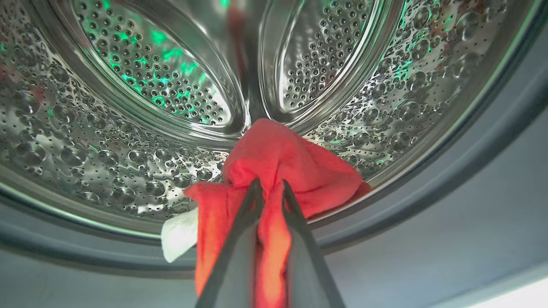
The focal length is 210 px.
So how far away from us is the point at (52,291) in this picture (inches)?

4.3 in

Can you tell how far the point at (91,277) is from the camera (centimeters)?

12.5 cm

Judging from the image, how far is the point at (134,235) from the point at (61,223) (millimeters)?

47 mm

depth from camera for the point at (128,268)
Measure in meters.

0.140 m

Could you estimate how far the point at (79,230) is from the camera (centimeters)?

14.0 cm

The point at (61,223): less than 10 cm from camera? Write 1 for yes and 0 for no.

0

